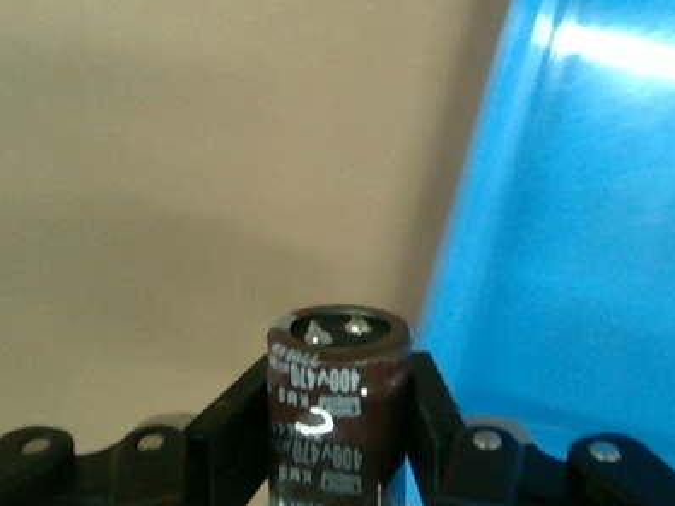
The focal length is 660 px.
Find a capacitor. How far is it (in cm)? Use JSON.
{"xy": [337, 359], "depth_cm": 11.9}
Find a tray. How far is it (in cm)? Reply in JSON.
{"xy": [660, 282], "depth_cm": 26.4}
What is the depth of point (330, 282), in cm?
26.8
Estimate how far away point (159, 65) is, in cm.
25.7
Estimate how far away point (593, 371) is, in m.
0.268
